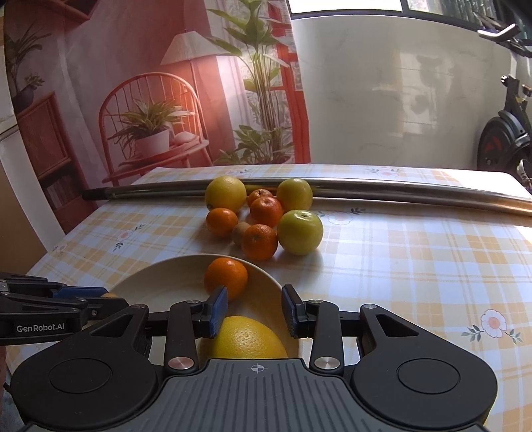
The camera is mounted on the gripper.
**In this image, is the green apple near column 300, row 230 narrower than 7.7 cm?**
yes

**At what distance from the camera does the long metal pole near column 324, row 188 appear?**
32.4 cm

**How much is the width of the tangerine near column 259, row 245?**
3.6 cm

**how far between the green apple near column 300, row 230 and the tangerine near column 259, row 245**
4.2 cm

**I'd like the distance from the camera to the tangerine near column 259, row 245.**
24.3 cm

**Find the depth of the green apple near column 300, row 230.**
23.3 cm

